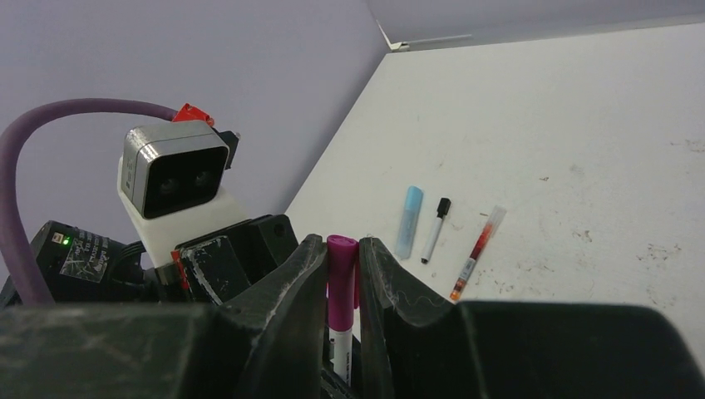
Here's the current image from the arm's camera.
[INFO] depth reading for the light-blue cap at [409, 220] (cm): 55.4
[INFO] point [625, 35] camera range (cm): 54.0
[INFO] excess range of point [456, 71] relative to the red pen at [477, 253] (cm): 22.5
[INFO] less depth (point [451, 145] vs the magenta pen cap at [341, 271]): magenta pen cap at [341, 271]
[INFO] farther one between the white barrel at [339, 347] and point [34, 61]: point [34, 61]
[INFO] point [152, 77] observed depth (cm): 55.0
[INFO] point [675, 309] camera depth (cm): 34.3
